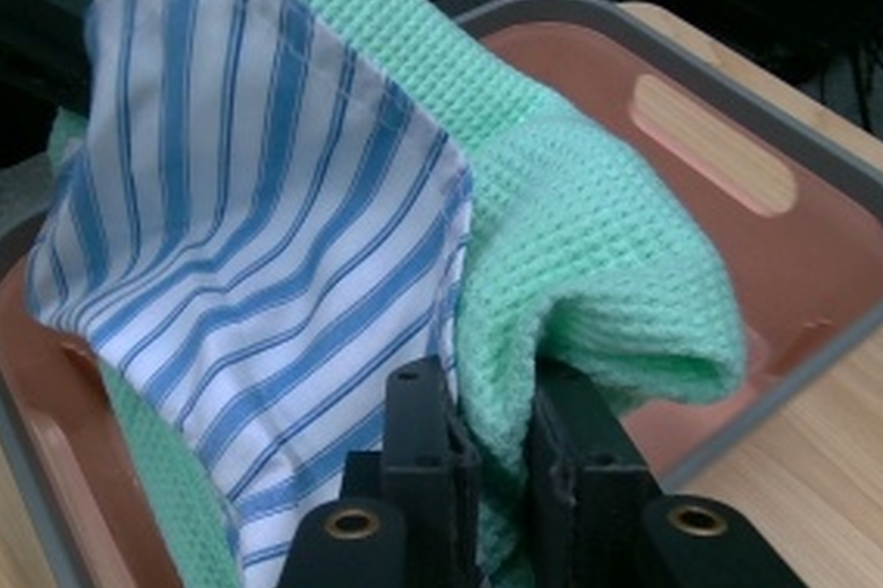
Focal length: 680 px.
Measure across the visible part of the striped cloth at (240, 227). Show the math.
Real span ≈ 6.3 cm
Edges: (118, 369), (376, 70)
Span in pixels = √((376 - 118)² + (369 - 70)²) = 395 px
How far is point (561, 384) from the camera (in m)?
0.089
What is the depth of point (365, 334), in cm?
10.8
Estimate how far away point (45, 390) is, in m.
0.232
